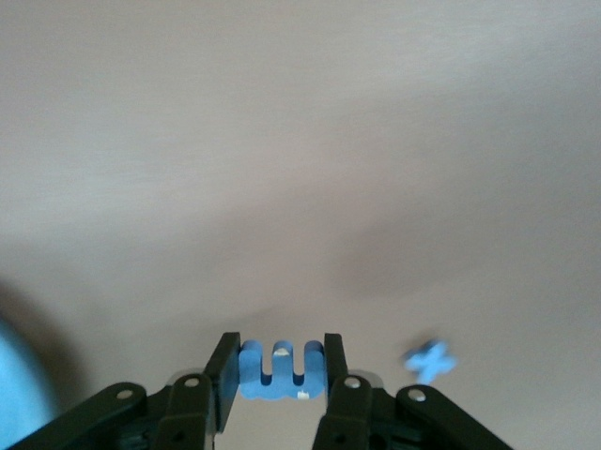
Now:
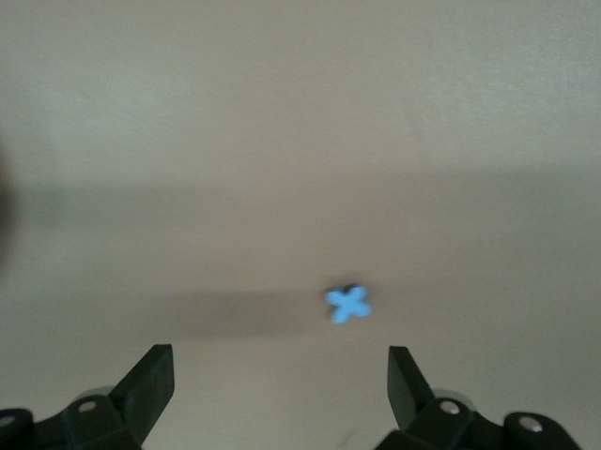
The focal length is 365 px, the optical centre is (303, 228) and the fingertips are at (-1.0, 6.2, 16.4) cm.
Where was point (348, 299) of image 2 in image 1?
[430, 359]
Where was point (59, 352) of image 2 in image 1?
out of view
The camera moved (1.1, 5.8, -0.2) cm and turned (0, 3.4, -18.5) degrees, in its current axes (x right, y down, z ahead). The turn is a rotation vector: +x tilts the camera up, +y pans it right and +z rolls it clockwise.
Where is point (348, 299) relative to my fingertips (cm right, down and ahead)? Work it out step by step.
Match in image 1: (430, 359)
Lens distortion: small
Corrected for the turn = (430, 359) rotated by (0, -3.4, 18.5) degrees = (360, 387)
Parallax in y = 387 − 299 = 88 px
Pixels from centre = 387 − 228 = 159 px
Depth = (focal length × move down − pixels from centre × move ahead) ÷ parallax = (365 × 5.8 − 159 × (-0.2)) ÷ 88 = (2117 − (-31.8)) ÷ 88 = 2148.8 ÷ 88 = 24.4 cm
Right of the camera = (x − centre x) × depth ÷ focal length = (348 − 303) × 24.4 ÷ 365 = 3.0 cm
Down from the camera = (y − centre y) × depth ÷ focal length = (299 − 228) × 24.4 ÷ 365 = 4.7 cm
From the fingertips = (right, down, depth) − fingertips = (3.0, 4.7, 24.4) − (-1.0, 6.2, 16.4) = (4.0, -1.5, 8.0) cm
Between the fingers? no
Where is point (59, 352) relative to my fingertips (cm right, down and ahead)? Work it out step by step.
Match in image 1: out of view, so can't triangulate
Estimated depth ≈ 26.8 cm
Right of the camera ≈ -18.1 cm
Down from the camera ≈ 9.2 cm
From the fingertips = (right, down, depth) − fingertips = (-18.1, 9.2, 26.8) − (-1.0, 6.2, 16.4) = (-17.1, 3.0, 10.4) cm
Between the fingers? no
